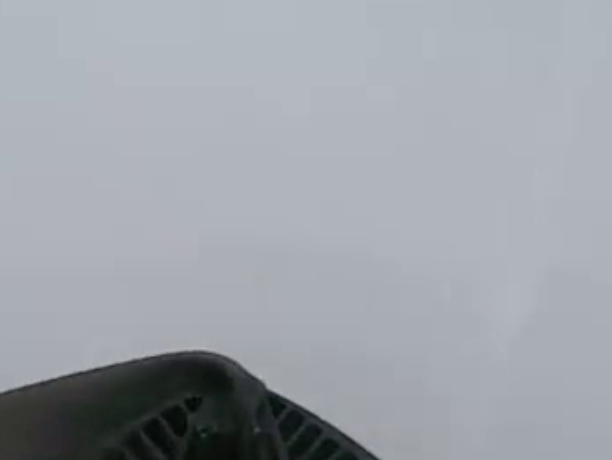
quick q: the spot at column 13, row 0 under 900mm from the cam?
Yes.
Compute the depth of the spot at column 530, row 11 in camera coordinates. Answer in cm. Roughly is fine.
46cm.
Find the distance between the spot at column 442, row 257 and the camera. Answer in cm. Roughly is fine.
47cm.
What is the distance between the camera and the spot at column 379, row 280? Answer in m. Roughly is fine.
0.47m.
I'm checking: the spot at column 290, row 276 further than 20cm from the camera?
Yes.
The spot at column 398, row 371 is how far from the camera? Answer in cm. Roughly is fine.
48cm.
